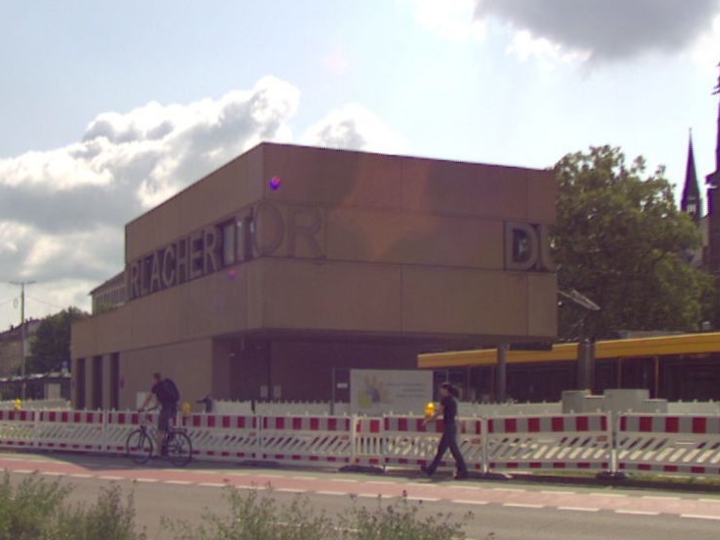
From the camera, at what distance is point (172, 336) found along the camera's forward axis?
30.9 metres

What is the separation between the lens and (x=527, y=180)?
29.2 m

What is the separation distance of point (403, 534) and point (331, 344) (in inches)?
726

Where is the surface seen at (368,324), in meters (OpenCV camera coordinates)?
(0.20, 1.38, 26.21)

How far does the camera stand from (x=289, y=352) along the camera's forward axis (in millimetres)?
28788

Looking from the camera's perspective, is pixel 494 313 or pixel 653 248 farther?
pixel 653 248

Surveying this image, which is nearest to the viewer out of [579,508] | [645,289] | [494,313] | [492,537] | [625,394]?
[492,537]

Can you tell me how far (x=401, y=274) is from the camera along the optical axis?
2684cm

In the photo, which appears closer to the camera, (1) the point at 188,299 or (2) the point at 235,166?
(2) the point at 235,166

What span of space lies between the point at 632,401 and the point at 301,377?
886 centimetres

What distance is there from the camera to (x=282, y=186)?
25403 mm

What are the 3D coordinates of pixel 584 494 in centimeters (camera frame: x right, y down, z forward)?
(322, 320, 1496)

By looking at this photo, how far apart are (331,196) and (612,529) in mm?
15854

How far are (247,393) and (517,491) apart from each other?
14.0m

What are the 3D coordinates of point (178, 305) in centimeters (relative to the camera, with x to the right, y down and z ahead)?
(-569, 107, 3041)

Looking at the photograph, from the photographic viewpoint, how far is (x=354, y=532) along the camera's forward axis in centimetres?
1067

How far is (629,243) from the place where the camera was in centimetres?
7823

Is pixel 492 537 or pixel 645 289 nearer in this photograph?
pixel 492 537

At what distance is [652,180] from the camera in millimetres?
79439

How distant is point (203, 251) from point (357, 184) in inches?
202

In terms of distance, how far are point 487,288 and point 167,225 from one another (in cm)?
1047

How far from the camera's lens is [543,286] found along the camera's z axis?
2900 centimetres

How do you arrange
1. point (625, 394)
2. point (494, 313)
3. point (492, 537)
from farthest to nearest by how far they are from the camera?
point (494, 313)
point (625, 394)
point (492, 537)
